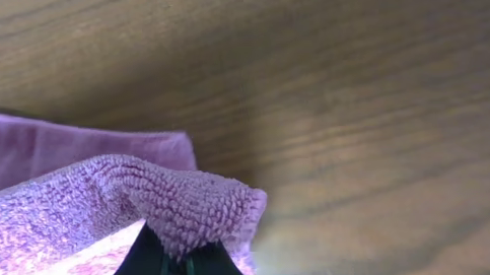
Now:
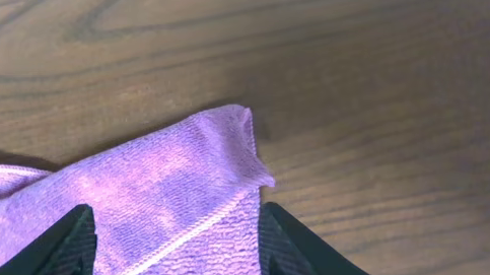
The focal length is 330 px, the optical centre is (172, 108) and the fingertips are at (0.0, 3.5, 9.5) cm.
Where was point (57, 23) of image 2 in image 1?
out of view
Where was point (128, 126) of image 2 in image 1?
[81, 65]
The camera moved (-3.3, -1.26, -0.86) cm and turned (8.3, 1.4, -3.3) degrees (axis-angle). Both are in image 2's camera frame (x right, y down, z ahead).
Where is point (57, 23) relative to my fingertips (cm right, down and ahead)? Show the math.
In image 1: out of view, so can't triangulate
Depth by eye ≈ 25.7 cm
Right of the camera = (x - centre x) · depth / focal length = (57 - 172) · 25.7 / 330 = -9.0 cm
Down from the camera = (y - centre y) · depth / focal length = (23 - 108) · 25.7 / 330 = -6.6 cm
From the fingertips = (right, down, depth) - fingertips = (-9.0, -6.6, 25.7) - (0.0, 3.5, 9.5) = (-9.0, -10.1, 16.2) cm
Between the fingers? no
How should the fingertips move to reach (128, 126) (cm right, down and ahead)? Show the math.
In image 1: (81, 65)
Lens distortion: small
Corrected for the turn = (81, 65) rotated by (-8.3, -1.4, 3.3) degrees = (74, 108)
Parallax in x = 74 - 128 = -54 px
Pixels from centre = 74 - 172 = -98 px
Depth = (focal length · move right - pixels from centre · move ahead) / parallax = (330 · (-3.3) - (-98) · (-0.86)) / (-54) = (-1089 - 84.28) / (-54) = -1173.28 / (-54) = 21.7 cm
Right of the camera = (x - centre x) · depth / focal length = (128 - 172) · 21.7 / 330 = -2.9 cm
Down from the camera = (y - centre y) · depth / focal length = (126 - 108) · 21.7 / 330 = 1.2 cm
From the fingertips = (right, down, depth) - fingertips = (-2.9, 1.2, 21.7) - (0.0, 3.5, 9.5) = (-2.9, -2.3, 12.2) cm
Between the fingers? no
